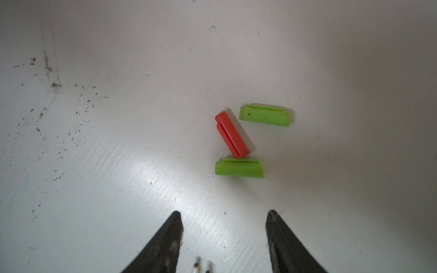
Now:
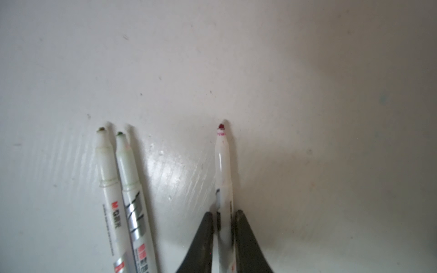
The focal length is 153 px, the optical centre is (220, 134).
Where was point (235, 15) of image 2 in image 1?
[295, 220]
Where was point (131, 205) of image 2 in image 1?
out of view
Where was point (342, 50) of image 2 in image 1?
[358, 257]
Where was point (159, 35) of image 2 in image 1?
[247, 219]
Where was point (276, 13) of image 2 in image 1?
[320, 225]
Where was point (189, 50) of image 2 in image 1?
[263, 232]
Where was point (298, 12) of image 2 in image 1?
[334, 228]
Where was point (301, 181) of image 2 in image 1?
out of view
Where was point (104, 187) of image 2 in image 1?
out of view
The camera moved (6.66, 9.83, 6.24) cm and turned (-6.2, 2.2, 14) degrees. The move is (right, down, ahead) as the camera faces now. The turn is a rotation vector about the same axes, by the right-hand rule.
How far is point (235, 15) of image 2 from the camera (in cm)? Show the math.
In image 1: (295, 220)
Lens distortion: small, but non-square pixels can throw off triangulation
Depth ≈ 8.2 cm
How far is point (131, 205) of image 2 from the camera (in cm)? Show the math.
In image 1: out of view, so can't triangulate
Depth ≈ 8.8 cm
